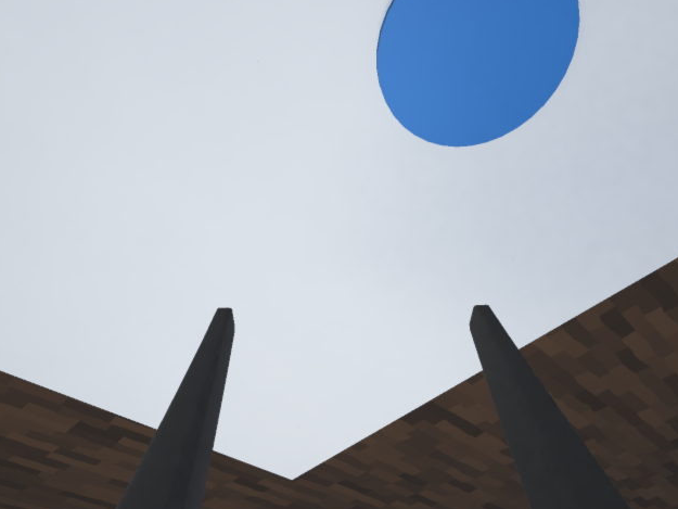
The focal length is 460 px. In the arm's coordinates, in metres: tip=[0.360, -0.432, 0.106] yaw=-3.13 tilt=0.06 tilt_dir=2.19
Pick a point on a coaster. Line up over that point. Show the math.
Coaster: pixel (473, 62)
Spot straight below the gripper: (332, 147)
Gap right in the image ≈ 0.065 m
Gap up in the image ≈ 0.044 m
Image right, in the arm's axes = (cos(yaw), sin(yaw)) = (cos(-3.13), sin(-3.13)) = (-1.000, -0.012)
Image up, in the arm's axes = (-sin(yaw), cos(yaw)) = (0.012, -1.000)
Move = gap right × image right + gap up × image up = 0.065 × (-1.000, -0.012) + 0.044 × (0.012, -1.000) = (-0.064, -0.045) m
New position = tip + move = (0.360, -0.432) + (-0.064, -0.045) = (0.296, -0.477) m
Distance to move = √((-0.064)² + (-0.045)²) = 0.078 m
Lined up before moving (within 0.02 m)? 0.078 ≥ 0.02, so no
